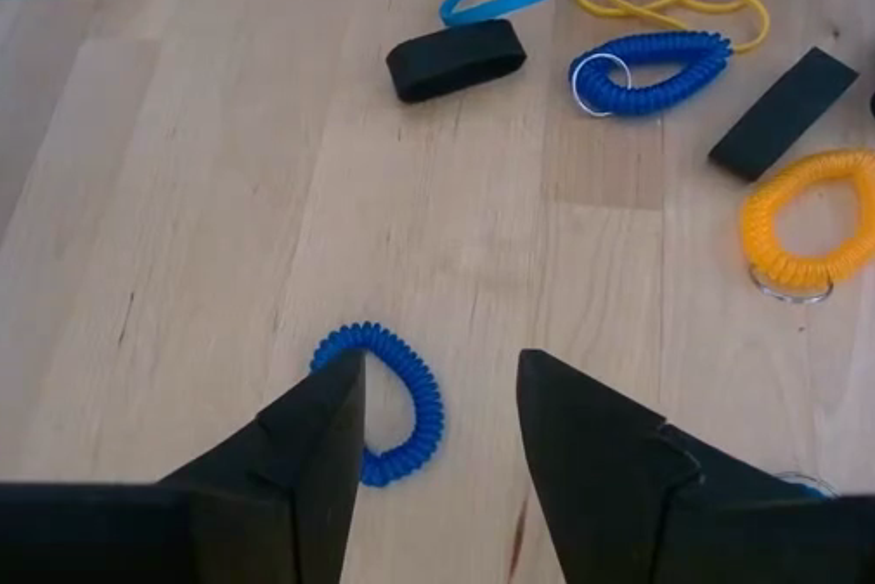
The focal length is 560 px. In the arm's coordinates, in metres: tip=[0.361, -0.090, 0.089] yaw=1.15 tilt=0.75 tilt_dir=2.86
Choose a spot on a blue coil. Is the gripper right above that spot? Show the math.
Blue coil: at (388, 465)
Where the gripper would land: (452, 434)
Offset right in the image ≈ -0.022 m
Offset up in the image ≈ -0.010 m
Image right, in the arm's axes = (cos(yaw), sin(yaw)) = (cos(1.15), sin(1.15)) = (0.408, 0.913)
Image up, in the arm's axes = (-sin(yaw), cos(yaw)) = (-0.913, 0.408)
Move = offset right · image right + offset up · image up = -0.022 · (0.408, 0.913) + (-0.010) · (-0.913, 0.408) = (0.000, -0.024) m
Target = tip + move = (0.361, -0.090) + (0.000, -0.024) = (0.361, -0.114) m
Length of the move = √(0.000² + (-0.024)²) = 0.024 m
Lined up (within 0.02 m)? 0.024 ≥ 0.02, so no
